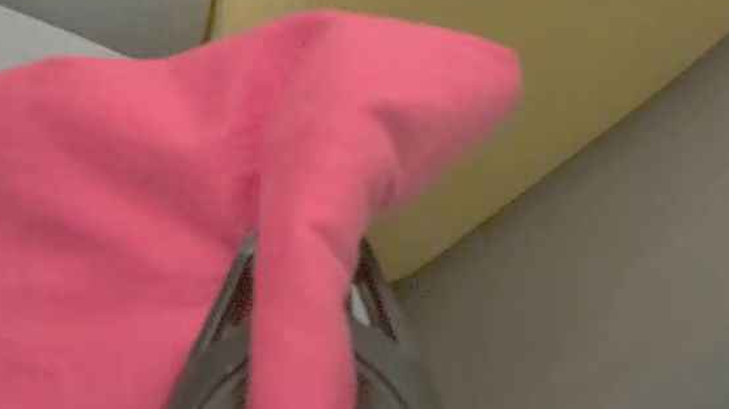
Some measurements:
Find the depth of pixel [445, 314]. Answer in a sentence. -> Pixel [445, 314] is at a depth of 67.3 cm.
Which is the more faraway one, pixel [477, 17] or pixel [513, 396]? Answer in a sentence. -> Of the pair pixel [477, 17] and pixel [513, 396], the one farther out is pixel [513, 396].
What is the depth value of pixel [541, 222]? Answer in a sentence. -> From the viewpoint of this photo, pixel [541, 222] is 61.0 cm away.
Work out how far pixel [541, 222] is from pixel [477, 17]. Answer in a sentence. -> The vector from pixel [541, 222] to pixel [477, 17] has a length of 23.8 cm.
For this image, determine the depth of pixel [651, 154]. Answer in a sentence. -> The depth of pixel [651, 154] is 54.9 cm.
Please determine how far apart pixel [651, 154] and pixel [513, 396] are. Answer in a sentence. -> Pixel [651, 154] and pixel [513, 396] are 23.8 cm apart.
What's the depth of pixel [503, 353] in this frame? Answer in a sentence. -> Pixel [503, 353] lies at roughly 61.0 cm from the camera.
